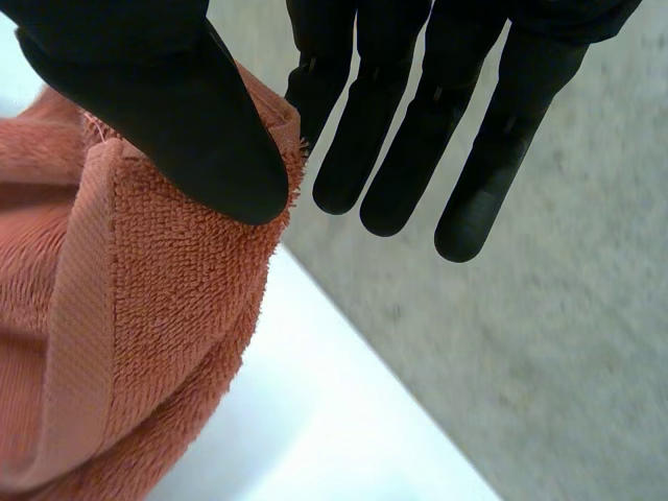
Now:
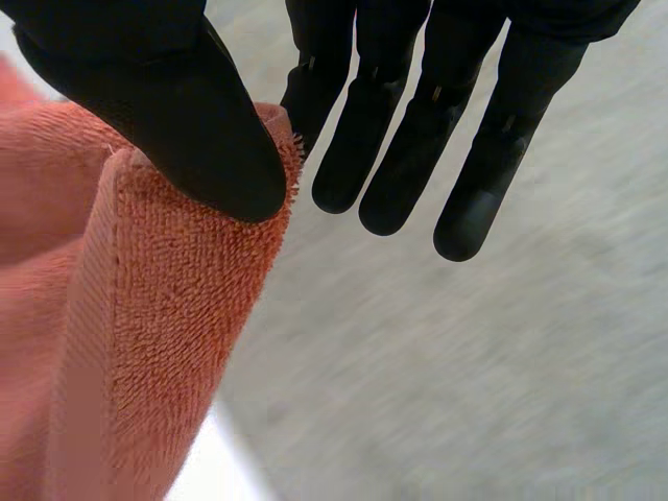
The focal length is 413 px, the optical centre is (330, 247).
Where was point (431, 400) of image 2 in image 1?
[546, 286]
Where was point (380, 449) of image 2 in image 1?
[498, 333]
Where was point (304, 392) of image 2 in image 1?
[419, 291]
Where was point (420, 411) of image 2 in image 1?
[535, 297]
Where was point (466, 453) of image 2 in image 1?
[584, 330]
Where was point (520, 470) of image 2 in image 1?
[641, 341]
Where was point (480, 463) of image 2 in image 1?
[599, 338]
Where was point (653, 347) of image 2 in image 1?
out of view
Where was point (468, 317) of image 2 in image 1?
[582, 204]
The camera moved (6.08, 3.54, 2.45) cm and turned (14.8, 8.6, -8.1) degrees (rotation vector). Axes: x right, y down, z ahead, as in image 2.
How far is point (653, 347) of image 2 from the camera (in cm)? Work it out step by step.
Match in image 1: out of view, so can't triangulate
Depth by eye ≈ 49.8 cm
